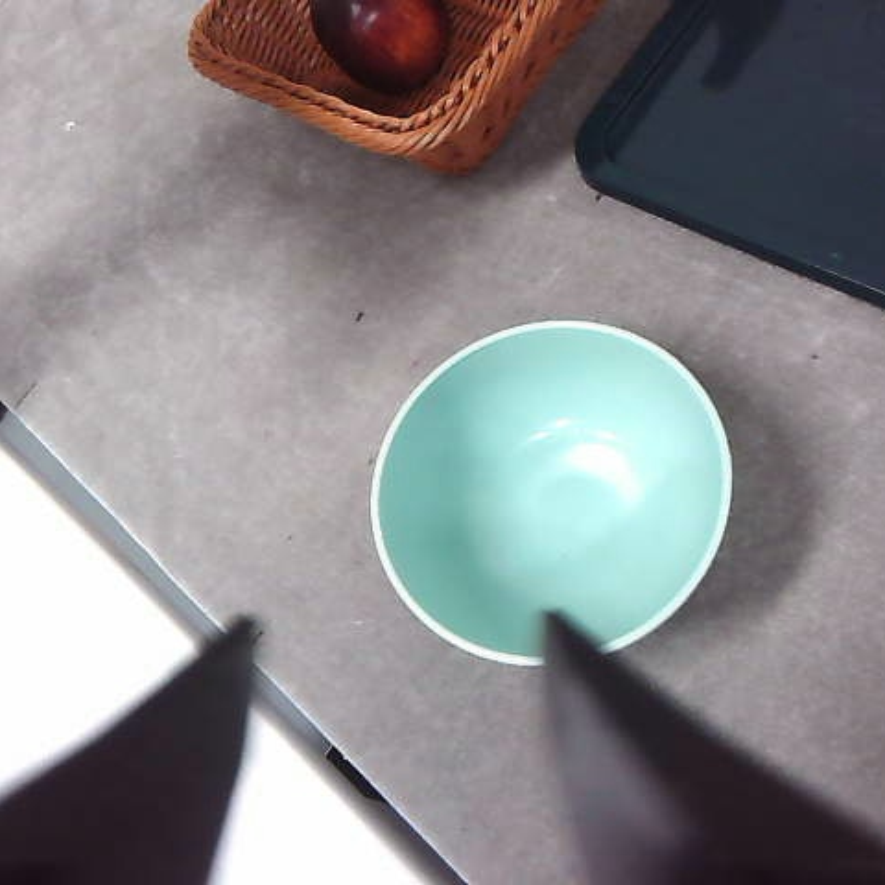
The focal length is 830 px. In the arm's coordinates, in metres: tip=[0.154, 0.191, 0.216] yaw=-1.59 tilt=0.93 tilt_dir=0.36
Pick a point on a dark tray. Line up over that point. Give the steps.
Dark tray: pixel (795, 129)
Where the gripper would land: (652, 769)
Gap right in the picture ≈ 0.090 m
Gap up in the picture ≈ 0.241 m
Picture right, in the arm's axes = (cos(yaw), sin(yaw)) = (cos(-1.59), sin(-1.59)) = (-0.019, -1.000)
Picture up, in the arm's axes = (-sin(yaw), cos(yaw)) = (1.000, -0.019)
Move = gap right × picture right + gap up × picture up = 0.090 × (-0.019, -1.000) + 0.241 × (1.000, -0.019) = (0.239, -0.095) m
New position = tip + move = (0.154, 0.191) + (0.239, -0.095) = (0.393, 0.096) m
Length of the move = √(0.239² + (-0.095)²) = 0.257 m
Already lined up (within 0.02 m)? 0.257 ≥ 0.02, so no
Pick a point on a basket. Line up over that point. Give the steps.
Basket: pixel (255, 47)
Where the gripper would land: (652, 769)
Gap right in the picture ≈ -0.151 m
Gap up in the picture ≈ 0.361 m
Picture right, in the arm's axes = (cos(yaw), sin(yaw)) = (cos(-1.59), sin(-1.59)) = (-0.019, -1.000)
Picture up, in the arm's axes = (-sin(yaw), cos(yaw)) = (1.000, -0.019)
Move = gap right × picture right + gap up × picture up = -0.151 × (-0.019, -1.000) + 0.361 × (1.000, -0.019) = (0.364, 0.144) m
New position = tip + move = (0.154, 0.191) + (0.364, 0.144) = (0.518, 0.335) m
Length of the move = √(0.364² + 0.144²) = 0.391 m
Already lined up (within 0.02 m)? 0.391 ≥ 0.02, so no
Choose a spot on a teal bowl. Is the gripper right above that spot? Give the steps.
Teal bowl: pixel (554, 478)
Where the gripper would land: (652, 769)
Gap right in the picture ≈ -0.022 m
Gap up in the picture ≈ 0.107 m
Picture right, in the arm's axes = (cos(yaw), sin(yaw)) = (cos(-1.59), sin(-1.59)) = (-0.019, -1.000)
Picture up, in the arm's axes = (-sin(yaw), cos(yaw)) = (1.000, -0.019)
Move = gap right × picture right + gap up × picture up = -0.022 × (-0.019, -1.000) + 0.107 × (1.000, -0.019) = (0.107, 0.020) m
New position = tip + move = (0.154, 0.191) + (0.107, 0.020) = (0.261, 0.211) m
Length of the move = √(0.107² + 0.020²) = 0.109 m
Lined up (within 0.02 m)? 0.109 ≥ 0.02, so no
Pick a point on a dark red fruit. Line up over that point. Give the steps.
Dark red fruit: pixel (386, 41)
Where the gripper would land: (652, 769)
Gap right in the picture ≈ -0.071 m
Gap up in the picture ≈ 0.320 m
Picture right, in the arm's axes = (cos(yaw), sin(yaw)) = (cos(-1.59), sin(-1.59)) = (-0.019, -1.000)
Picture up, in the arm's axes = (-sin(yaw), cos(yaw)) = (1.000, -0.019)
Move = gap right × picture right + gap up × picture up = -0.071 × (-0.019, -1.000) + 0.320 × (1.000, -0.019) = (0.321, 0.065) m
New position = tip + move = (0.154, 0.191) + (0.321, 0.065) = (0.475, 0.256) m
Length of the move = √(0.321² + 0.065²) = 0.328 m
Already lined up (within 0.02 m)? 0.328 ≥ 0.02, so no
